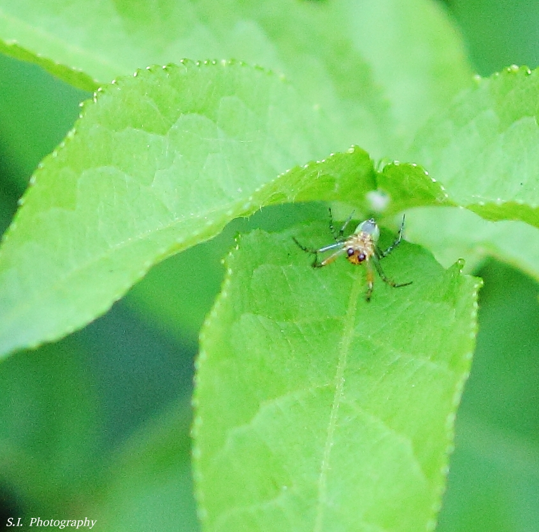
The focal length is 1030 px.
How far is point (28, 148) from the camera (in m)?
0.132
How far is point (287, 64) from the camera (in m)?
0.120
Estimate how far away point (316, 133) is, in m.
0.102
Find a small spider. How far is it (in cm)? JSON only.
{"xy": [359, 250], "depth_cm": 10.7}
